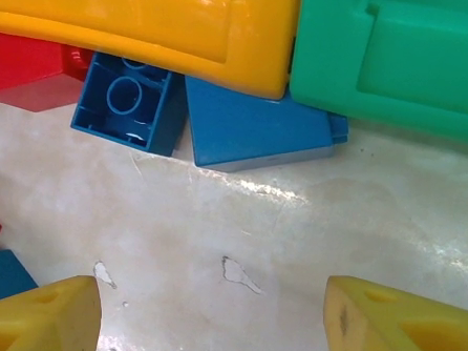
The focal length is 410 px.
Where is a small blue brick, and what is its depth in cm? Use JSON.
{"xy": [241, 131], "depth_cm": 11.5}
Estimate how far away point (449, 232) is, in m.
0.124
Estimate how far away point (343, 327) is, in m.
0.082
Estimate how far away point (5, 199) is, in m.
0.175
